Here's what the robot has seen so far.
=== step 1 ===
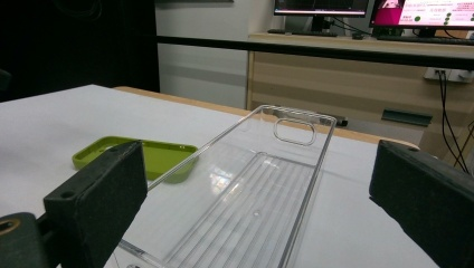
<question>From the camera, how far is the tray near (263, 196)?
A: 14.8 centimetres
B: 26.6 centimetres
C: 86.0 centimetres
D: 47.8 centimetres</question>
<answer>B: 26.6 centimetres</answer>
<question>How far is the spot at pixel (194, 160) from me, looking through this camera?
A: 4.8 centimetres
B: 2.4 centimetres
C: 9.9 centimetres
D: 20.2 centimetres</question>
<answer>D: 20.2 centimetres</answer>
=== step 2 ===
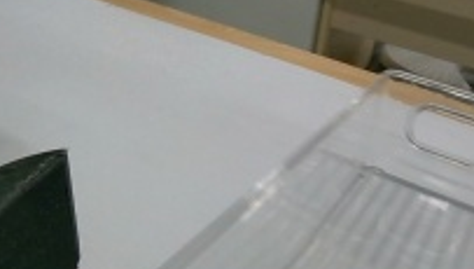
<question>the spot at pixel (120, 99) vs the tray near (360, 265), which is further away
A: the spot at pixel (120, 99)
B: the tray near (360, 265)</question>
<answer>A: the spot at pixel (120, 99)</answer>
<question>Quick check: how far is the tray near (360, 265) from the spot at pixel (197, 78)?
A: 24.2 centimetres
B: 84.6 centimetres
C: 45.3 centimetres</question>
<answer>A: 24.2 centimetres</answer>
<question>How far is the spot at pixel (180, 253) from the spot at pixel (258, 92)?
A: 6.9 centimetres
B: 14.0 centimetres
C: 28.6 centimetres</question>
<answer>C: 28.6 centimetres</answer>
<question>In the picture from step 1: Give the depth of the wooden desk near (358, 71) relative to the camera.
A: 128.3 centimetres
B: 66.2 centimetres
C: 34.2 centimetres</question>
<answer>A: 128.3 centimetres</answer>
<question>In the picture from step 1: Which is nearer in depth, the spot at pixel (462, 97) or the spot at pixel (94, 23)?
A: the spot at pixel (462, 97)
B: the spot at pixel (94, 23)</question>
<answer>A: the spot at pixel (462, 97)</answer>
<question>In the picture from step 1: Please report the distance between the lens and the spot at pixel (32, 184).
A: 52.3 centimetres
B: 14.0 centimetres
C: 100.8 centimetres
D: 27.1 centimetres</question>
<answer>D: 27.1 centimetres</answer>
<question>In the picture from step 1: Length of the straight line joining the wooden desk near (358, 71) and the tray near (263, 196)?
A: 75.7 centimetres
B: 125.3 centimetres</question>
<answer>B: 125.3 centimetres</answer>
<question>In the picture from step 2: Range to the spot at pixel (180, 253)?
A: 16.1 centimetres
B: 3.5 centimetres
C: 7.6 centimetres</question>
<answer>A: 16.1 centimetres</answer>
